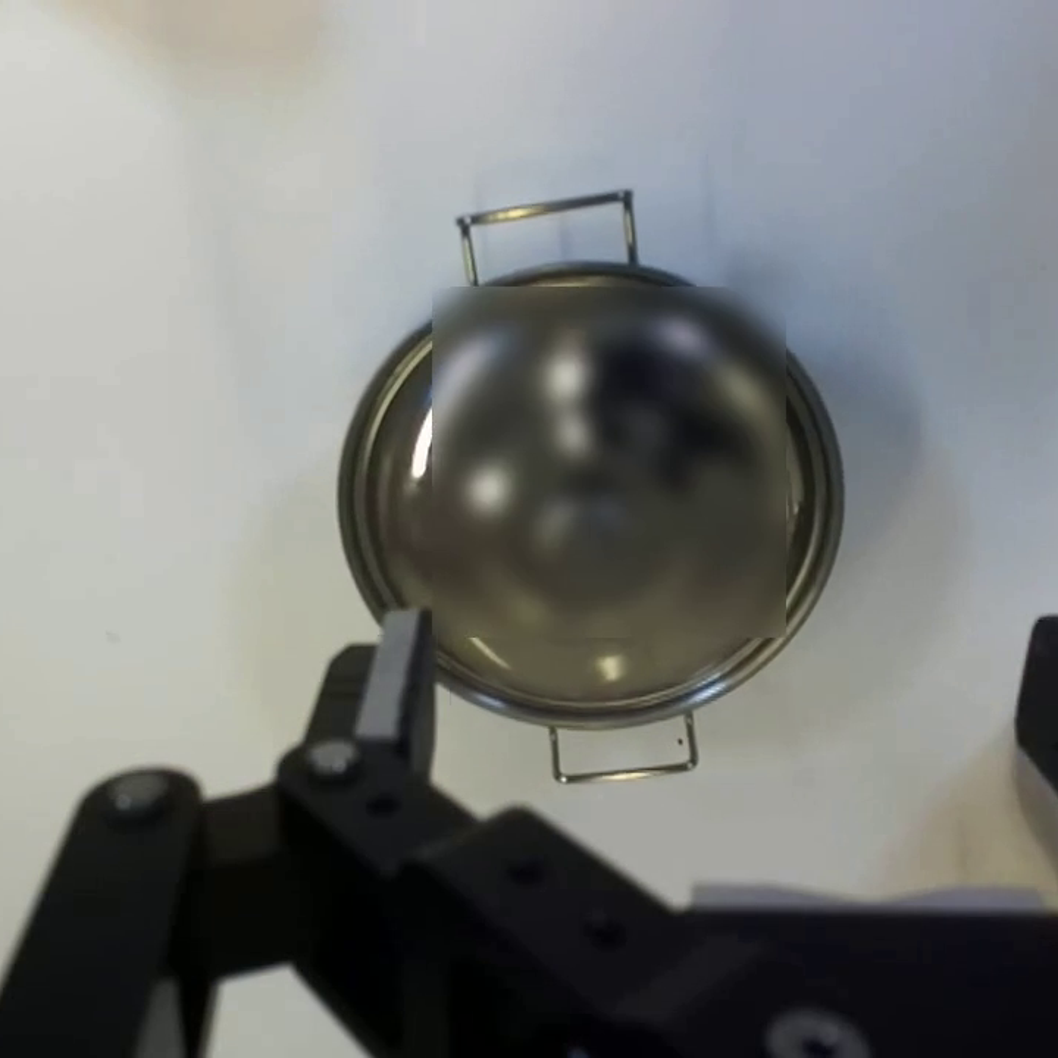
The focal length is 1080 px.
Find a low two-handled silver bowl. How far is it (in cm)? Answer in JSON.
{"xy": [588, 479], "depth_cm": 19.4}
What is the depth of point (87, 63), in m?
0.220
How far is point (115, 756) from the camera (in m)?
0.296
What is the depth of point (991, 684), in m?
0.260
